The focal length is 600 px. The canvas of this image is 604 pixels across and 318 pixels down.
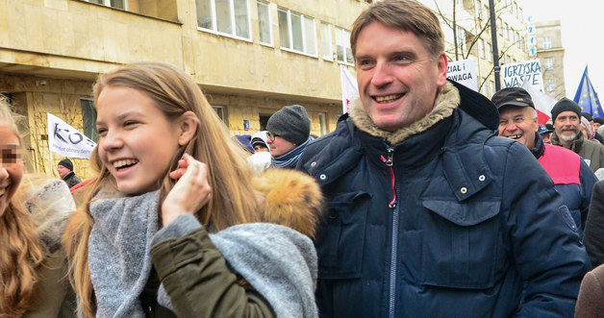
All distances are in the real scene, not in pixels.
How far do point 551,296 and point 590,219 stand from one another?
3.23ft

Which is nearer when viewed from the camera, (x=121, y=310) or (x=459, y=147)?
(x=121, y=310)

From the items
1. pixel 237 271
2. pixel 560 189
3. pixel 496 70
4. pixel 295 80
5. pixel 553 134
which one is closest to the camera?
pixel 237 271

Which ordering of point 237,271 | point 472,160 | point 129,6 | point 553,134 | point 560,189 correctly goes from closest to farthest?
point 237,271
point 472,160
point 560,189
point 553,134
point 129,6

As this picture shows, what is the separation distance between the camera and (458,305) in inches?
87.6

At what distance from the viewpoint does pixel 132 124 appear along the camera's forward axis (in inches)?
85.2

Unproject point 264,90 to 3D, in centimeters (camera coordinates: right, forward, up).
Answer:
(-116, 1889, 213)

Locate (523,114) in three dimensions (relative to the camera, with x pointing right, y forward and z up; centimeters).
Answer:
(185, 504, 37)

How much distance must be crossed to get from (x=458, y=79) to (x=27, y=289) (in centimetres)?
741

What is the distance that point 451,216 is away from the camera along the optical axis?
223 cm

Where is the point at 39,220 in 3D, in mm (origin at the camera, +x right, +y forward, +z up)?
(-1078, 2488, -253)

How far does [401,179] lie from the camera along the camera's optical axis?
2387 mm

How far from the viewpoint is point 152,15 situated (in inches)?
640

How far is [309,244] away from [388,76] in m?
0.75

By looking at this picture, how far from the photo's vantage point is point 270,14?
19812 mm

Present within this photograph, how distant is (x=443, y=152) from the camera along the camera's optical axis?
7.79 feet

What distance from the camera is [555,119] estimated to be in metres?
7.37

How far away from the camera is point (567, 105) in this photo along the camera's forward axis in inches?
289

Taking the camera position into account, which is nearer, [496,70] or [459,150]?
[459,150]

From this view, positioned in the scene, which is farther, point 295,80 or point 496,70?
point 295,80

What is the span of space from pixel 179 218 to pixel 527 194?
4.11 ft

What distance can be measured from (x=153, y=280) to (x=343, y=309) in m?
0.77

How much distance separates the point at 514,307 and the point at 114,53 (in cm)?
1322
